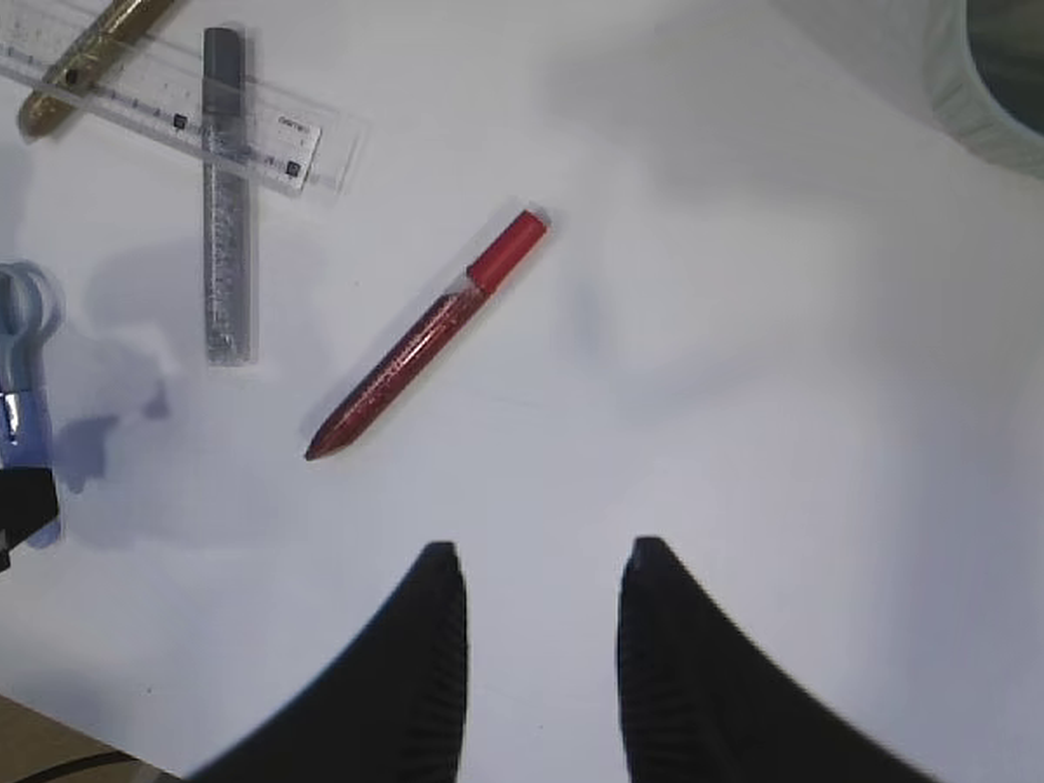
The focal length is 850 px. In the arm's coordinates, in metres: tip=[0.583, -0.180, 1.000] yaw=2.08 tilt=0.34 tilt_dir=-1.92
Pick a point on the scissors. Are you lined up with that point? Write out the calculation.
Scissors: pixel (23, 305)
Where the gripper would land: (648, 359)
Error right in the picture ≈ -0.268 m
Error up in the picture ≈ 0.014 m
Picture right, in the arm's axes = (cos(yaw), sin(yaw)) = (cos(2.08), sin(2.08)) = (-0.487, 0.873)
Picture up, in the arm's axes = (-sin(yaw), cos(yaw)) = (-0.873, -0.487)
Move = error right × picture right + error up × picture up = -0.268 × (-0.487, 0.873) + 0.014 × (-0.873, -0.487) = (0.118, -0.241) m
Goal = tip + move = (0.583, -0.180) + (0.118, -0.241) = (0.701, -0.421) m
Distance to move = √(0.118² + (-0.241)²) = 0.268 m
Lined up (within 0.02 m)? 0.268 ≥ 0.02, so no
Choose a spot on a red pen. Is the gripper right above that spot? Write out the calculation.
Red pen: pixel (486, 274)
Where the gripper would land: (648, 359)
Error right in the picture ≈ -0.060 m
Error up in the picture ≈ 0.031 m
Picture right, in the arm's axes = (cos(yaw), sin(yaw)) = (cos(2.08), sin(2.08)) = (-0.487, 0.873)
Picture up, in the arm's axes = (-sin(yaw), cos(yaw)) = (-0.873, -0.487)
Move = error right × picture right + error up × picture up = -0.060 × (-0.487, 0.873) + 0.031 × (-0.873, -0.487) = (0.002, -0.067) m
Goal = tip + move = (0.583, -0.180) + (0.002, -0.067) = (0.585, -0.247) m
Distance to move = √(0.002² + (-0.067)²) = 0.067 m
Lined up (within 0.02 m)? 0.067 ≥ 0.02, so no
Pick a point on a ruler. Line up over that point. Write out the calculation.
Ruler: pixel (305, 143)
Where the gripper would land: (648, 359)
Error right in the picture ≈ -0.132 m
Error up in the picture ≈ 0.079 m
Picture right, in the arm's axes = (cos(yaw), sin(yaw)) = (cos(2.08), sin(2.08)) = (-0.487, 0.873)
Picture up, in the arm's axes = (-sin(yaw), cos(yaw)) = (-0.873, -0.487)
Move = error right × picture right + error up × picture up = -0.132 × (-0.487, 0.873) + 0.079 × (-0.873, -0.487) = (-0.005, -0.154) m
Goal = tip + move = (0.583, -0.180) + (-0.005, -0.154) = (0.578, -0.334) m
Distance to move = √((-0.005)² + (-0.154)²) = 0.154 m
Lined up before the move (within 0.02 m)? 0.154 ≥ 0.02, so no
